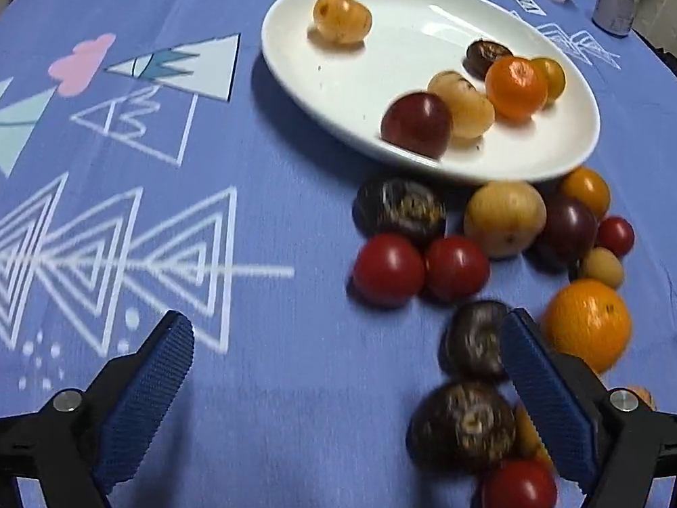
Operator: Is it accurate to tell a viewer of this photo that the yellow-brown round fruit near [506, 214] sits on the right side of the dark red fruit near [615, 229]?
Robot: no
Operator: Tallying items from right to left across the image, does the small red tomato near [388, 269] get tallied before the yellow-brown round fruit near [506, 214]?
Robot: no
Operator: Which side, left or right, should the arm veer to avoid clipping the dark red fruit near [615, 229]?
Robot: left
